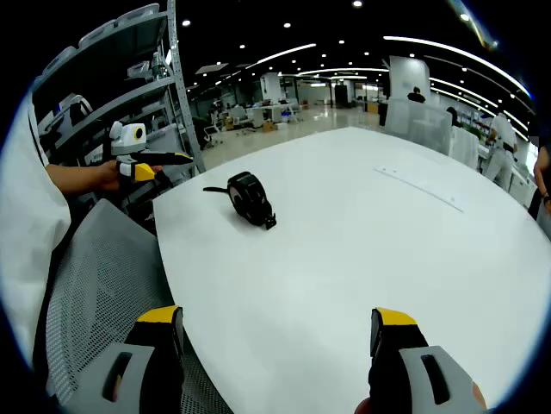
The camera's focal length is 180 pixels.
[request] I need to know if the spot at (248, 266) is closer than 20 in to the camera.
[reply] yes
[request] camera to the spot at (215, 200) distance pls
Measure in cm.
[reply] 43.4 cm
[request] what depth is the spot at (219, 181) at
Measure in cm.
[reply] 53.6 cm
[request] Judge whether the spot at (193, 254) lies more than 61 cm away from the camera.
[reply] no
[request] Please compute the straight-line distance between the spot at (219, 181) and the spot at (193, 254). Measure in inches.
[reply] 12.1 in
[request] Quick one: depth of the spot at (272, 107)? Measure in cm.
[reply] 404.8 cm
